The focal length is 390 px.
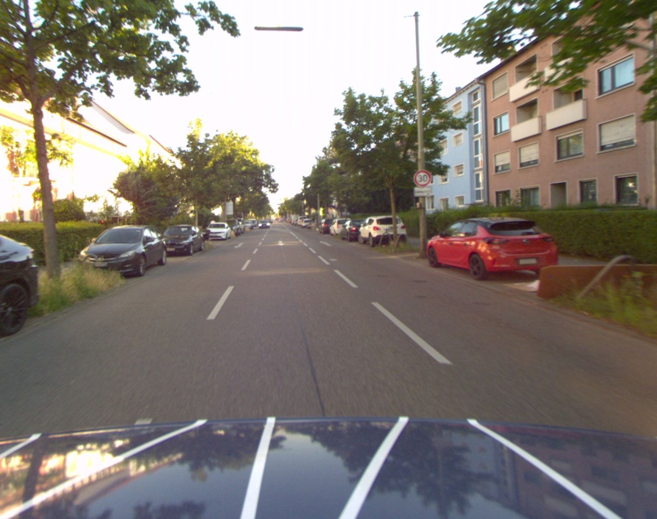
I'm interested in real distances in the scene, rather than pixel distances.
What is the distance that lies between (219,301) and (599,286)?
6.48m

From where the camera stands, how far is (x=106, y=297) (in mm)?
8454

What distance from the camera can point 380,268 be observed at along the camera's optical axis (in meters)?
13.1

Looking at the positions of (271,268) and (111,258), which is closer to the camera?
(111,258)

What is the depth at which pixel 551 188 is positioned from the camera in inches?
1007

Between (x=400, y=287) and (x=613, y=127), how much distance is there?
59.4 ft

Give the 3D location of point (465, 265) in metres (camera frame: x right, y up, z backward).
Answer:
(3.27, -0.10, -10.38)

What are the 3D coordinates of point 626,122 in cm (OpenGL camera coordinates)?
(1387, 662, -2039)

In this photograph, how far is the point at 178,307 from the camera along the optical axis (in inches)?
292

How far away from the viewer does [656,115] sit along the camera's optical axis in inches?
267

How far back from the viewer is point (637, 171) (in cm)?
1998

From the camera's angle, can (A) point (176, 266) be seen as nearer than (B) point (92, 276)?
No

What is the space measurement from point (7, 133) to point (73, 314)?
2111 centimetres

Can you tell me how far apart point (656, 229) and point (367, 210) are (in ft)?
125

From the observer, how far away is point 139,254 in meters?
10.8

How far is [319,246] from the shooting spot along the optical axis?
22.9 meters

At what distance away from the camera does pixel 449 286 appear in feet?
32.8

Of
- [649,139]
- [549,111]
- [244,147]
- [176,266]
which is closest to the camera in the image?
[176,266]

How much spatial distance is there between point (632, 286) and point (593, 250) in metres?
6.31

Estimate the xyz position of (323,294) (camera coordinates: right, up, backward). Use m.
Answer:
(-0.18, -0.73, -8.47)

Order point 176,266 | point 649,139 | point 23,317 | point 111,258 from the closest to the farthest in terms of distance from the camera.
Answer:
point 23,317, point 111,258, point 176,266, point 649,139

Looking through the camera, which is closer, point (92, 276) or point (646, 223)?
point (92, 276)

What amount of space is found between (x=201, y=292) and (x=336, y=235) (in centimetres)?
2263
